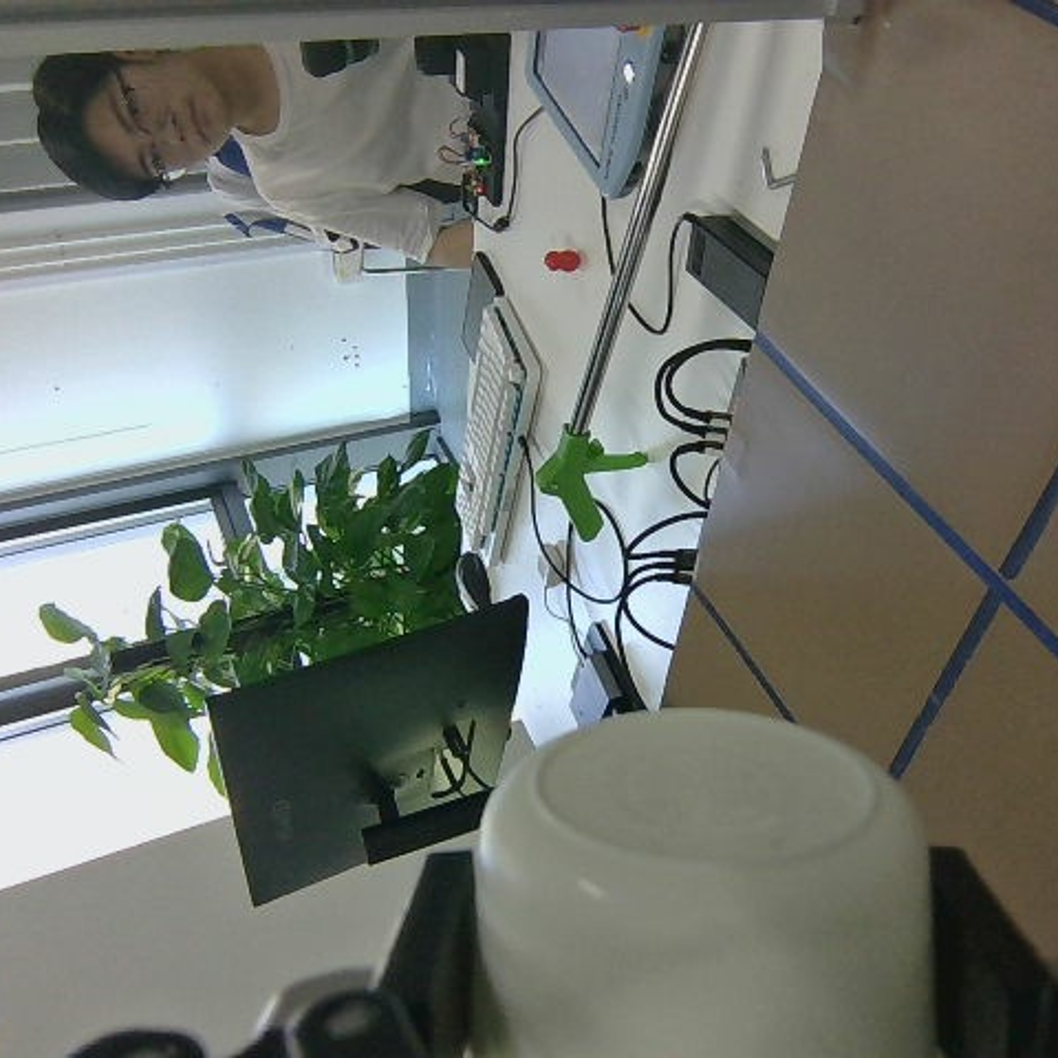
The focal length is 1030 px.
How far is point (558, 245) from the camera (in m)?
1.090
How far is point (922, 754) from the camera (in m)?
0.625
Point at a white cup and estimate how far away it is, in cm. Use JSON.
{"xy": [702, 876], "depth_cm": 11.1}
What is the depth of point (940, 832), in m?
0.627
